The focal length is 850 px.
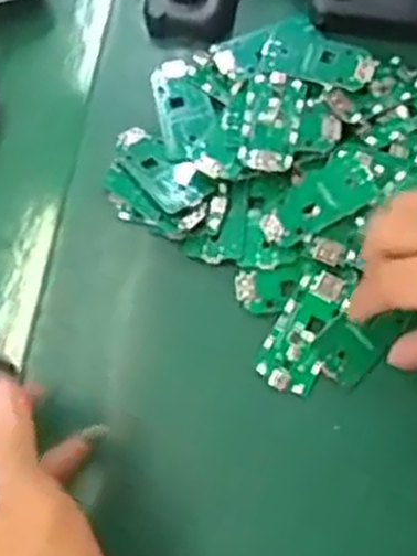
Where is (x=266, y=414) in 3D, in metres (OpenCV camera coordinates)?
(0.030, 0.069, 0.444)

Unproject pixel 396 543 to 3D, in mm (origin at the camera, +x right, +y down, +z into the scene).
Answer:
(93, 131, 427)

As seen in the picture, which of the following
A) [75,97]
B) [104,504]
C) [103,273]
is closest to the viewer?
[104,504]

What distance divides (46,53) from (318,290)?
0.232m

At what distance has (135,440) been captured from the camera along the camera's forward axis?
0.437 metres

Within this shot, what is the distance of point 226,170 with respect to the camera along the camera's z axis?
17.89 inches

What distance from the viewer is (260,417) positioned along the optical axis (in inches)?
17.46

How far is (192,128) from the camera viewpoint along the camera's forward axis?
0.472 metres

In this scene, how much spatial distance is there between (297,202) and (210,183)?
0.158 feet

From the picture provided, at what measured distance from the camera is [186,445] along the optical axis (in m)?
0.439

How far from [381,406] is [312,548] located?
78 millimetres

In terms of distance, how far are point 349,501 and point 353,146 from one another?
7.36 inches

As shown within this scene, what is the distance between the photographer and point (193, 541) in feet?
1.392

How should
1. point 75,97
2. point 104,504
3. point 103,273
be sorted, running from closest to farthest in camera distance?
point 104,504 < point 103,273 < point 75,97

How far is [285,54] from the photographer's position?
18.86 inches

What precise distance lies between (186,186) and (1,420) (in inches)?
6.74

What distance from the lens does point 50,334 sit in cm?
45.9

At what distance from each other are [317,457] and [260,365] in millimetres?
54

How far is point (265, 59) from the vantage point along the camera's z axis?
0.478 metres

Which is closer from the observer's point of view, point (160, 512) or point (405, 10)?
point (160, 512)

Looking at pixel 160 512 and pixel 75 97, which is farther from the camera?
pixel 75 97

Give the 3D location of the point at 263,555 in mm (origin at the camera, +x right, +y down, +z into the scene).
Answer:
(27, 134, 424)
